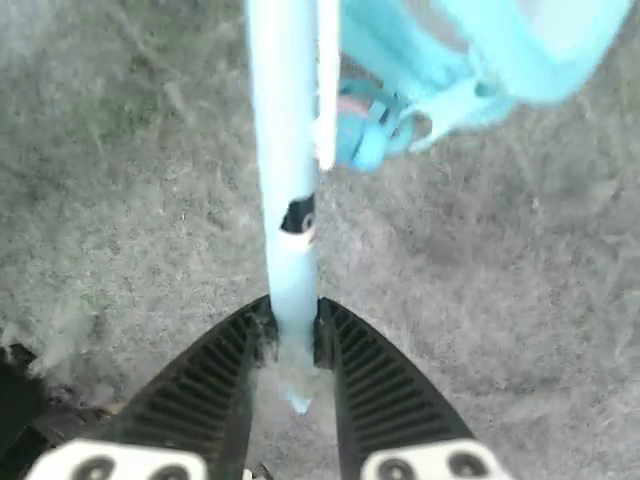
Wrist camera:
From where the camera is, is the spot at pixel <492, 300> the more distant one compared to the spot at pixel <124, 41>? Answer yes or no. Yes.
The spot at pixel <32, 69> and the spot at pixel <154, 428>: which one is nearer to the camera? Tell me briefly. Looks like the spot at pixel <154, 428>.
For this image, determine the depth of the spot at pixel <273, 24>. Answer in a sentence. It's 0.079 m away.
